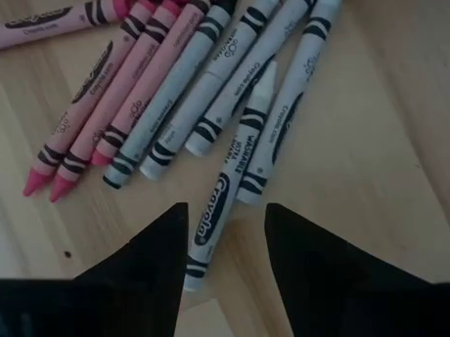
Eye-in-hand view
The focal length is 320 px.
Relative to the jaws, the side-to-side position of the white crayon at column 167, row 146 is 2 centimeters left.
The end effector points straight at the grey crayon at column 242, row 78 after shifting 0 centimeters right and 4 centimeters up.
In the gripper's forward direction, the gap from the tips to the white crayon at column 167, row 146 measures 2 centimeters.
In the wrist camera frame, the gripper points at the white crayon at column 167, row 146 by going up.
